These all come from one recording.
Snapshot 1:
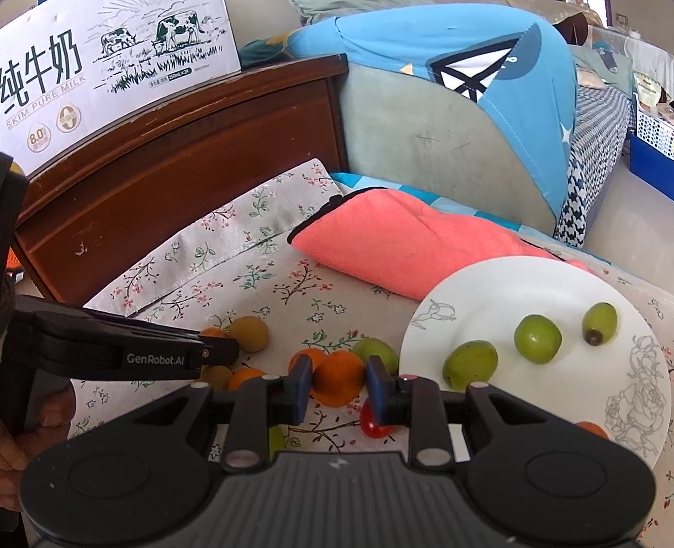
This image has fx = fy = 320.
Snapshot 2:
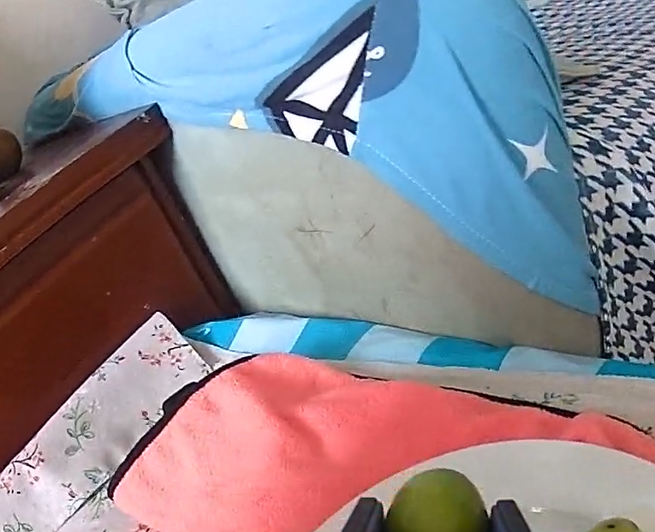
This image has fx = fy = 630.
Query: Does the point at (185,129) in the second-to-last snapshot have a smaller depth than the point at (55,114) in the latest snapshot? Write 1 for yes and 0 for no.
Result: 1
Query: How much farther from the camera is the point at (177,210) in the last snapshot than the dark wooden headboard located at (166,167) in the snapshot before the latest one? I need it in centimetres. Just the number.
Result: 21.7
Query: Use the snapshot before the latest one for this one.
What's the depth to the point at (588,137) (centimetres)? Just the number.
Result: 45.7
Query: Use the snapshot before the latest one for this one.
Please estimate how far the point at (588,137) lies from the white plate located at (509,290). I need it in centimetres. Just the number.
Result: 51.7
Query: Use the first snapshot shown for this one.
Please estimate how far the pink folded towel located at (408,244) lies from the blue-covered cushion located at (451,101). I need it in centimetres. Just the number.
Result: 18.6
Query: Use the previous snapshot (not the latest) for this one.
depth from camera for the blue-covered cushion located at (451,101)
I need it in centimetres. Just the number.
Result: 31.1
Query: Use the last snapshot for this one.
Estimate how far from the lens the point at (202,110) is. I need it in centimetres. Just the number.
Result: 42.9
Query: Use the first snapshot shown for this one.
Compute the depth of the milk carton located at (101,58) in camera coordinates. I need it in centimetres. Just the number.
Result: 23.2
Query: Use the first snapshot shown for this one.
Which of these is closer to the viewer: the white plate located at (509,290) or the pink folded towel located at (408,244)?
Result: white plate
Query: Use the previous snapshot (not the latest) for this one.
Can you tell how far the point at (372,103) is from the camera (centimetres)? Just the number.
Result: 39.7
